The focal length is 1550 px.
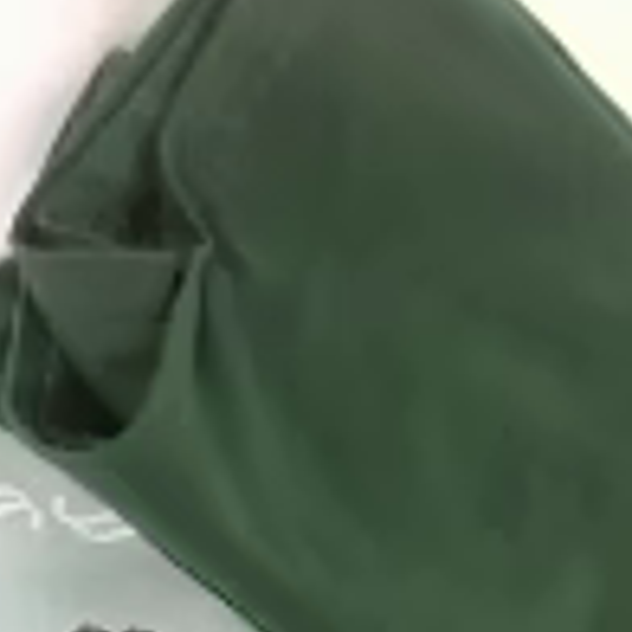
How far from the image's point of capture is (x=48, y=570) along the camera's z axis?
1.140 feet

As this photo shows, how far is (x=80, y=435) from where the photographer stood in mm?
347

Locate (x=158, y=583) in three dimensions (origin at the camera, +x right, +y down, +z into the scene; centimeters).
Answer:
(-3.7, 6.3, 36.2)

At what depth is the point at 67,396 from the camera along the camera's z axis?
1.138ft

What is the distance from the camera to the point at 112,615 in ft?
1.168

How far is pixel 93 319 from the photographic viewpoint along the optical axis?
0.343m

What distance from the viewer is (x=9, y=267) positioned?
1.135 ft

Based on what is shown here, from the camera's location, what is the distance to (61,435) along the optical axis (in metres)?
0.345

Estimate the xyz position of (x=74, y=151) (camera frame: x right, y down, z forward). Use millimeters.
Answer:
(-55, -37, 352)

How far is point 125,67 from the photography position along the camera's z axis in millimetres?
360

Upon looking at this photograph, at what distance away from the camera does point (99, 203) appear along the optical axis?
35.4 cm
